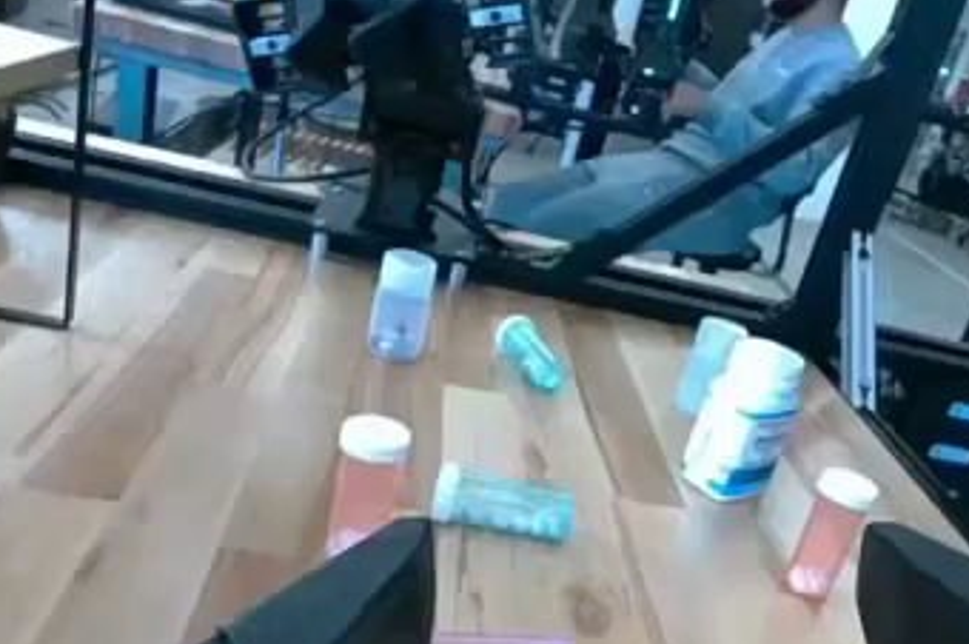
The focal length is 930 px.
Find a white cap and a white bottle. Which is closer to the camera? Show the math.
White cap: pixel (377, 440), depth ≈ 35.0 cm
White bottle: pixel (736, 437), depth ≈ 50.1 cm
Depths: 35.0 < 50.1
Closer to the camera: white cap
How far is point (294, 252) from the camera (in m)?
0.70
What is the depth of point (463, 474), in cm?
42.7
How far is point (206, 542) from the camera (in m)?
0.37
